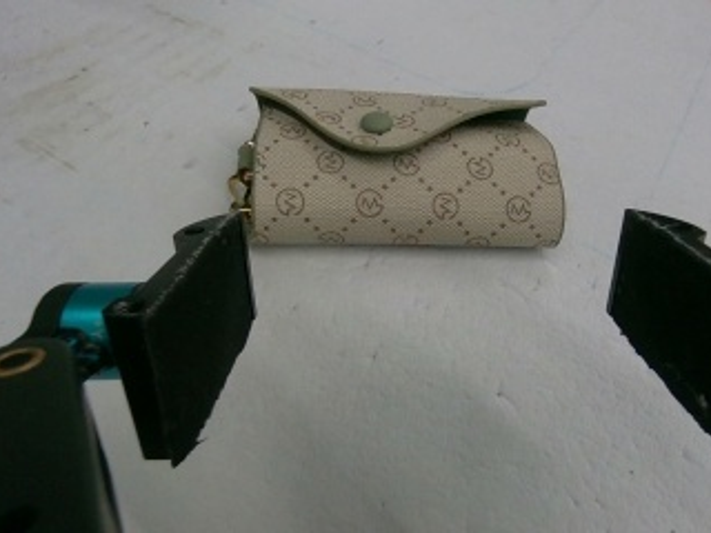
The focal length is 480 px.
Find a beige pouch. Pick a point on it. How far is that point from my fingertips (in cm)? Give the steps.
Where the fingertips would meet: at (430, 294), depth ~ 11.2 cm
Beige pouch: at (374, 167), depth ~ 15.1 cm
Forward = object depth - fingertip depth = 15.1 - 11.2 = 3.9 cm
Right of the fingertips ~ -1.4 cm
Down from the fingertips ~ -3.7 cm
Total distance = sqrt(forward**2 + right**2 + down**2) = sqrt(3.9**2 + (-1.4)**2 + (-3.7)**2) = 5.6 cm
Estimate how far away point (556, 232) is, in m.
0.159
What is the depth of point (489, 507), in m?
0.119
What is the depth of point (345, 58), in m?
0.230
